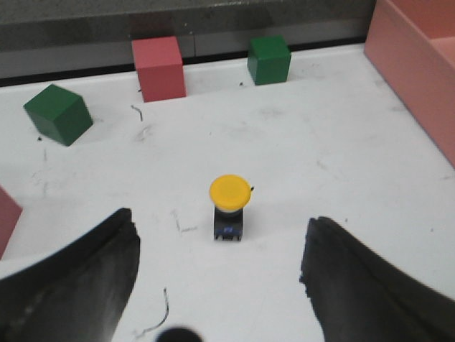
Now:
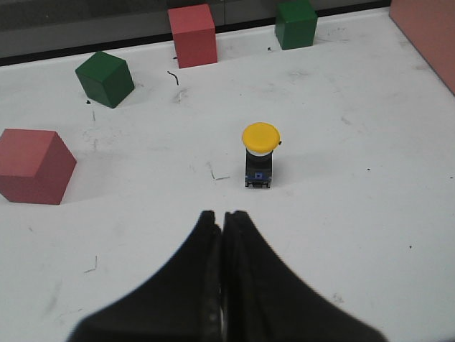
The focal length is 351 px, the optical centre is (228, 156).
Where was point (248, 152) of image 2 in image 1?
[217, 209]
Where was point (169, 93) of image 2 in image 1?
[131, 130]
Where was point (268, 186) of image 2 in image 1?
[238, 239]
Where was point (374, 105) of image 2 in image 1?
[350, 148]
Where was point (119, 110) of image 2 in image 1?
[75, 148]
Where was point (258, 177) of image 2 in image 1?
[228, 231]
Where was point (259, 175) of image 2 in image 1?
[229, 230]
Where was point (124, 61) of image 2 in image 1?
[80, 96]
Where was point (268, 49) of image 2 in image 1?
[240, 84]
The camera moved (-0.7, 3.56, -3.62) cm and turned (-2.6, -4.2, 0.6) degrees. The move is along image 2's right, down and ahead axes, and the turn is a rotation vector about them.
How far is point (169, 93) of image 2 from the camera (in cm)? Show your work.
Match in image 1: (131, 130)
Lens distortion: small
With the camera's turn undone = (131, 130) rotated by (2.6, 4.2, -0.6) degrees = (157, 115)
Shift in y = 115 - 93 = 22 px
Pixels from centre = 115 - 156 = -41 px
Depth = (focal length · move down - pixels from centre · move ahead) / shift = (351 · 3.56 - (-41) · (-3.62)) / 22 = (1249.56 - 148.42) / 22 = 1101.14 / 22 = 50.1 cm
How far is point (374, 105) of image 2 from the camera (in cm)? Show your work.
Match in image 1: (350, 148)
Lens distortion: small
With the camera's turn undone = (350, 148) rotated by (2.6, 4.2, -0.6) degrees = (380, 130)
Shift in y = 130 - 105 = 25 px
Pixels from centre = 130 - 156 = -26 px
Depth = (focal length · move down - pixels from centre · move ahead) / shift = (351 · 3.56 - (-26) · (-3.62)) / 25 = (1249.56 - 94.12) / 25 = 1155.44 / 25 = 46.2 cm
